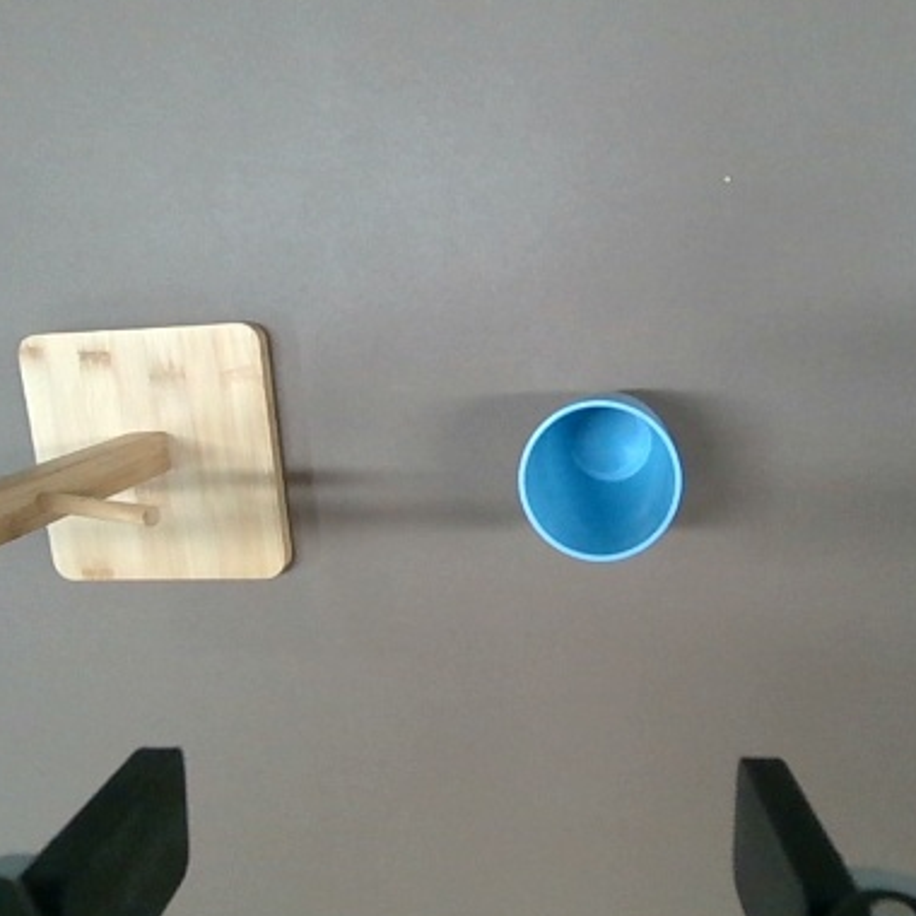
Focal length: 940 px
**How far off is the light-blue cup from the hand's fingertips?**
394 millimeters.

